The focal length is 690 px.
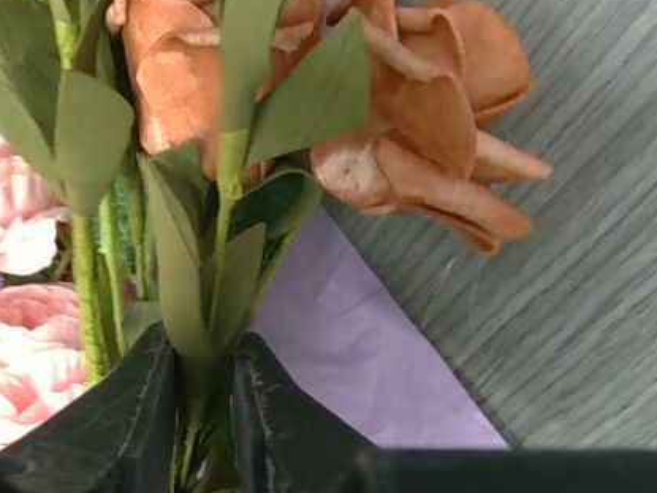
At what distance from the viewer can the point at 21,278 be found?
181 mm

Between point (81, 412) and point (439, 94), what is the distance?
0.081 meters

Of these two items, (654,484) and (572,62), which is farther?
(572,62)

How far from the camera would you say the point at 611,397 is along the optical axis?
143 mm

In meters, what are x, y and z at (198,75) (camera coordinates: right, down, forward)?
(-0.023, -0.030, 0.120)

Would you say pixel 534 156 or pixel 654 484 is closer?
pixel 654 484

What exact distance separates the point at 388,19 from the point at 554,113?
0.038 meters

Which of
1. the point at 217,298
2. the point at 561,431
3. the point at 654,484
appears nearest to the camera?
the point at 654,484

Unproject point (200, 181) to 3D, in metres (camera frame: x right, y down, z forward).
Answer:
(-0.023, -0.012, 0.121)

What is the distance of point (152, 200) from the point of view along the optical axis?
119mm

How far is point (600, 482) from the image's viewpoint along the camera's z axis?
37 mm

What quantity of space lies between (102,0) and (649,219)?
4.30 inches

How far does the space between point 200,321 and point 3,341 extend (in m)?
0.069

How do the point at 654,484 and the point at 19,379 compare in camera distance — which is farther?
the point at 19,379

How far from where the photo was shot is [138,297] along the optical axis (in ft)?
0.478

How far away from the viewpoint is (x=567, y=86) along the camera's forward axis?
0.461 ft

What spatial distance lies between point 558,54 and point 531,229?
1.33 inches

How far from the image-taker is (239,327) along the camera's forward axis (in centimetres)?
13.4

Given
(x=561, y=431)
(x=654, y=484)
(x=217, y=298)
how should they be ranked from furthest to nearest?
(x=561, y=431), (x=217, y=298), (x=654, y=484)

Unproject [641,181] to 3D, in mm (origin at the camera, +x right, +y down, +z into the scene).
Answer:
(57, -12, 137)

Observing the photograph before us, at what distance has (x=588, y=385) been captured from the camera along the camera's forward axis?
0.476 ft

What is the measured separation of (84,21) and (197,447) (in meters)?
0.088

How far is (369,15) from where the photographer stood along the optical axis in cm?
13.3
